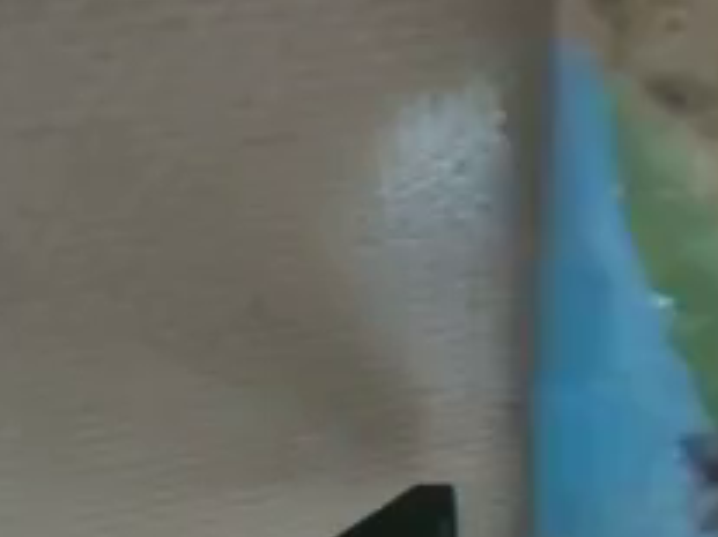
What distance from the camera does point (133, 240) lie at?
0.11 meters

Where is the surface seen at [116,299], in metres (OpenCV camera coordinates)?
(-0.021, 0.003, 0.109)

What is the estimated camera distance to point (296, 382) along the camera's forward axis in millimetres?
116

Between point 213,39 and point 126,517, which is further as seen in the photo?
point 126,517

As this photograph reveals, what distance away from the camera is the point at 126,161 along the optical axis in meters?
0.10

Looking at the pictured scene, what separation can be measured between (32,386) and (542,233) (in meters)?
0.05

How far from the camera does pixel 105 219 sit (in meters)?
0.10

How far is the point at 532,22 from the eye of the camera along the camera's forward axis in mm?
103

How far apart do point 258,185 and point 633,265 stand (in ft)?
0.11

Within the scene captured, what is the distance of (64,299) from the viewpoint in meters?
0.11

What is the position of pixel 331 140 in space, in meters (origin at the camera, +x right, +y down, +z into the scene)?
(-0.002, -0.011, 0.105)

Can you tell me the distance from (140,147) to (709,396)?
0.06 metres

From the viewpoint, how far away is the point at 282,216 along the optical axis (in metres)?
0.11

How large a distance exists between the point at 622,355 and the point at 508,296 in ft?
0.06

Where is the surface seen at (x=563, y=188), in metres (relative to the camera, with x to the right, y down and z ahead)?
(0.018, -0.007, 0.100)

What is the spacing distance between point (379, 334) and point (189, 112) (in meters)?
0.03

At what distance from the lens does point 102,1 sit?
9.7 cm

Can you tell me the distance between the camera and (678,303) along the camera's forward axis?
0.10 m

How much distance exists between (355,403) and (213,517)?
2.0 centimetres
